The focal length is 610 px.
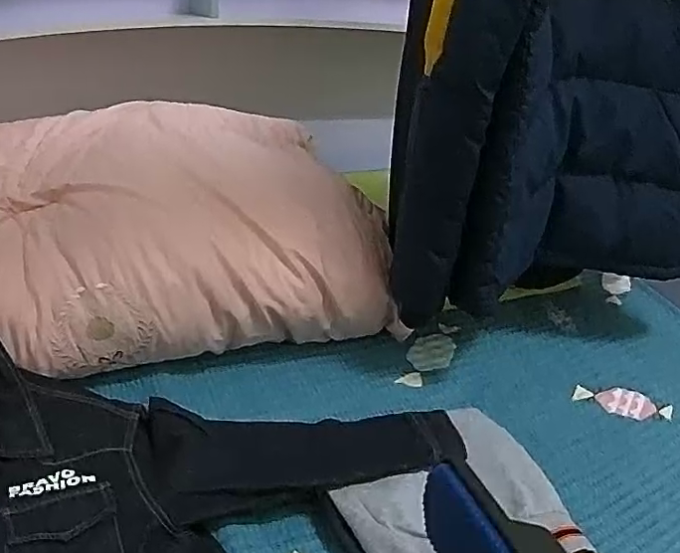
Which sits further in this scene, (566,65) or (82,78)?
(82,78)

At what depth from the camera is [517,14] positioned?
21.28 inches

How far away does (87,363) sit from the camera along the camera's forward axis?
0.665 m

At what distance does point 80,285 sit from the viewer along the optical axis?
0.646 meters

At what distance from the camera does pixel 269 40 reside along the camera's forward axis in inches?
47.58

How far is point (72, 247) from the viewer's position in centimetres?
65.9

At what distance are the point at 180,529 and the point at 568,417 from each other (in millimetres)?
520

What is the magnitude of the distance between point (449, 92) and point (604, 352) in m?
0.529

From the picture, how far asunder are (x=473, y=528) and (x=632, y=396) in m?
0.841

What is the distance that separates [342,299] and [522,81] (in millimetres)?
345

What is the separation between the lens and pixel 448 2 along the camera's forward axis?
1.893 feet

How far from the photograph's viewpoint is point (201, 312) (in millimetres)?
700

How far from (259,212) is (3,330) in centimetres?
33.8

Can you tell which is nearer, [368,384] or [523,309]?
[368,384]

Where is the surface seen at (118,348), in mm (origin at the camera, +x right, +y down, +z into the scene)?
(-254, 84, 673)

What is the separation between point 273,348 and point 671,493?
1.872 ft

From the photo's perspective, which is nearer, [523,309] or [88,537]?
[88,537]

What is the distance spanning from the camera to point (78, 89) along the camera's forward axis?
1078mm

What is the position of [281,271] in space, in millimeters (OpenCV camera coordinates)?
(-69, -7, 731)

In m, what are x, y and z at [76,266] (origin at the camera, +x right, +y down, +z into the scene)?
(-0.297, -0.013, 0.650)

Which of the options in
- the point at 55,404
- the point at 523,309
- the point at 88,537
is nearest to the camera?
the point at 88,537

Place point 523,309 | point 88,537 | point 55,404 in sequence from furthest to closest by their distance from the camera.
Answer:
point 523,309 → point 55,404 → point 88,537

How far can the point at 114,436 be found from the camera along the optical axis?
0.624 metres
